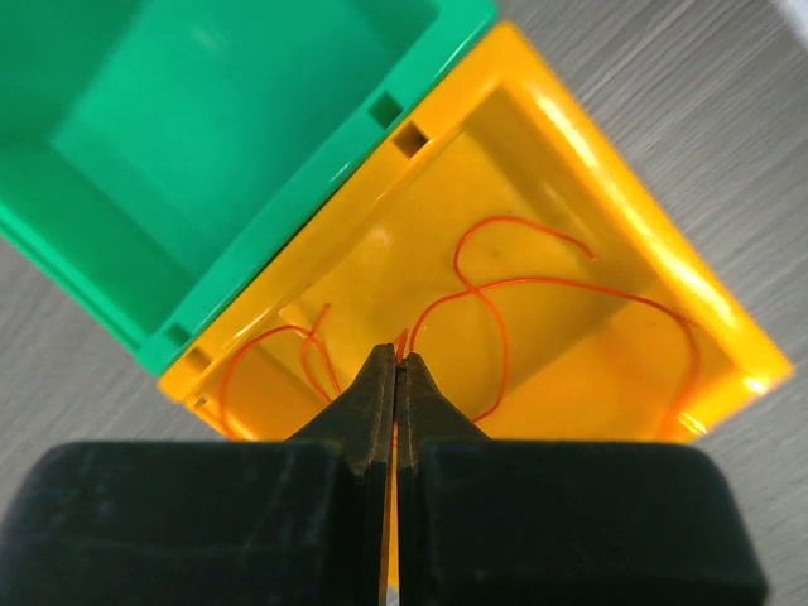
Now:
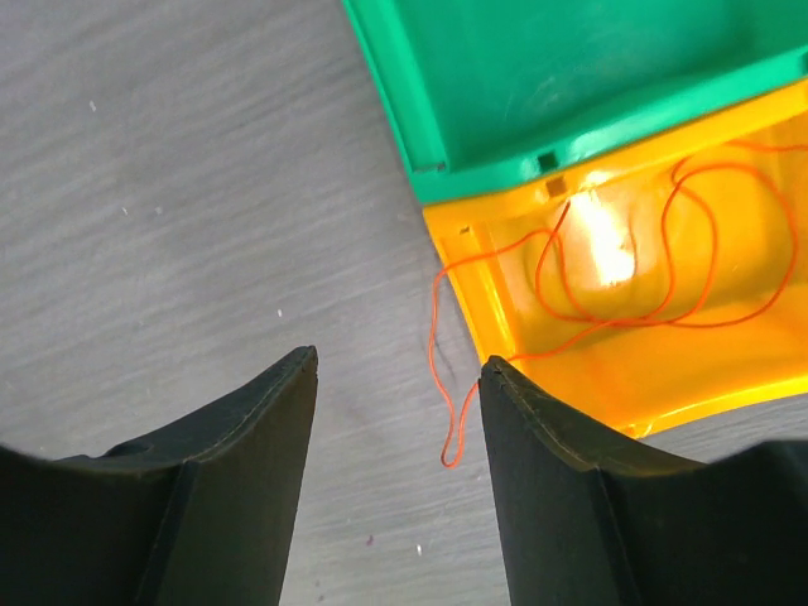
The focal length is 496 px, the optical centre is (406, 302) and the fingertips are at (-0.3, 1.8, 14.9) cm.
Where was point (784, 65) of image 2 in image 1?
[358, 126]
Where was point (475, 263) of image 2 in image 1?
[227, 420]
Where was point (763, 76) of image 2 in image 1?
[343, 149]
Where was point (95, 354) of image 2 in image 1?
out of view
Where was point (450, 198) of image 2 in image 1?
[169, 363]
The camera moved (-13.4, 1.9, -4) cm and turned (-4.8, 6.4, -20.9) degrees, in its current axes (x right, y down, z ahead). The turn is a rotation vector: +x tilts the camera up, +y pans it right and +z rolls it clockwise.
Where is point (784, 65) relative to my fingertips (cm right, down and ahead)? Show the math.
Match in image 1: (358, 126)
Lens distortion: small
With the camera's turn undone = (358, 126) rotated by (4.8, -6.4, 20.9) degrees = (377, 60)
Parallax in x = 377 - 784 = -407 px
Pixels from centre = 377 - 406 = -29 px
Depth = (focal length · move right - pixels from centre · move ahead) / parallax = (496 · (-13.4) - (-29) · (-4)) / (-407) = (-6646.4 - 116) / (-407) = -6762.4 / (-407) = 16.6 cm
Right of the camera ≈ 12.8 cm
Down from the camera ≈ -8.0 cm
Offset = (right, down, depth) - fingertips = (12.8, -8.0, 16.6) - (-0.3, 1.8, 14.9) = (13.1, -9.8, 1.7) cm
Is that point where the fingertips would close? no
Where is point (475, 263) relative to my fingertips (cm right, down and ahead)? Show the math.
Match in image 1: (227, 420)
Lens distortion: small
With the camera's turn undone = (227, 420) rotated by (4.8, -6.4, 20.9) degrees = (140, 298)
Parallax in x = 140 - 475 = -335 px
Pixels from centre = 140 - 406 = -266 px
Depth = (focal length · move right - pixels from centre · move ahead) / parallax = (496 · (-13.4) - (-266) · (-4)) / (-335) = (-6646.4 - 1064) / (-335) = -7710.4 / (-335) = 23.0 cm
Right of the camera = (x - centre x) · depth / focal length = (475 - 406) · 23.0 / 496 = 3.2 cm
Down from the camera = (y - centre y) · depth / focal length = (263 - 302) · 23.0 / 496 = -1.8 cm
Offset = (right, down, depth) - fingertips = (3.2, -1.8, 23.0) - (-0.3, 1.8, 14.9) = (3.5, -3.6, 8.1) cm
Is that point where the fingertips would close? no
